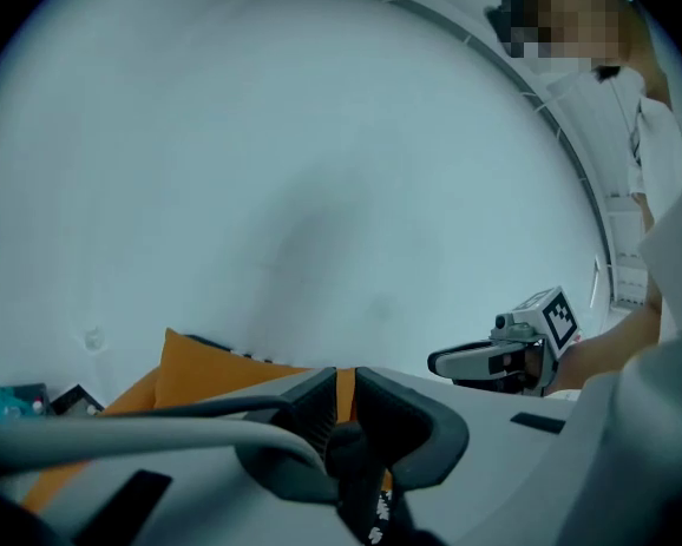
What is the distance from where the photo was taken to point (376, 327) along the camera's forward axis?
1.795 feet

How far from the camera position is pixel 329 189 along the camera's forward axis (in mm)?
505

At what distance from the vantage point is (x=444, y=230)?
589 mm

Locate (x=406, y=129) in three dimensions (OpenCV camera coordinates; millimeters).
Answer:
(241, -538, 543)

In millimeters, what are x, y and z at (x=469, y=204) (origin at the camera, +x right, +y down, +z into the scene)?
(517, -284, 611)

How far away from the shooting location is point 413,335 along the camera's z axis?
0.576 metres

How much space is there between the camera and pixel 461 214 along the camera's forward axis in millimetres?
606

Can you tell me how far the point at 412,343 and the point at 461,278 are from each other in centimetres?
31.9

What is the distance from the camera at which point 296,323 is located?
0.503 meters

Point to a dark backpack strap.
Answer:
[349,453]

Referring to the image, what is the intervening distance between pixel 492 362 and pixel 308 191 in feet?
1.793

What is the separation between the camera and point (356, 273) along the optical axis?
0.530 meters

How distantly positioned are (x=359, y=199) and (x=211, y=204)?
1.433 feet

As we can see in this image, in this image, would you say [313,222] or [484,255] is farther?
[484,255]

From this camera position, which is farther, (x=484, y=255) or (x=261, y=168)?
(x=484, y=255)

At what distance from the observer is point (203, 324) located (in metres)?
0.449

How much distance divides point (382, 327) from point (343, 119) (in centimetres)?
70.5

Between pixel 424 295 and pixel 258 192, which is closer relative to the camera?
pixel 258 192
